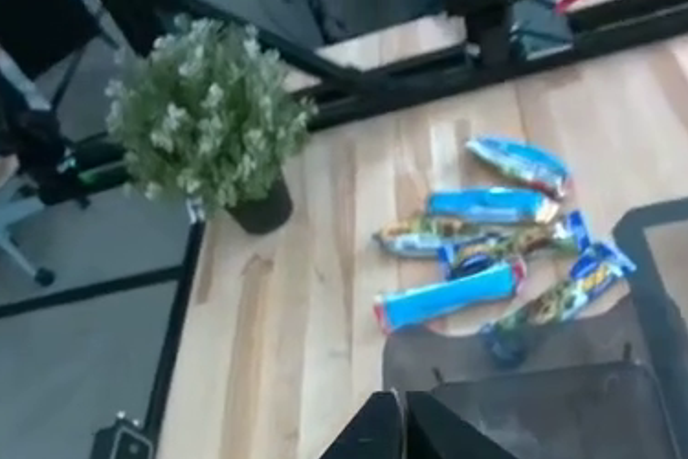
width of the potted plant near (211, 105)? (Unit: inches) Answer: Roughly 7 inches.
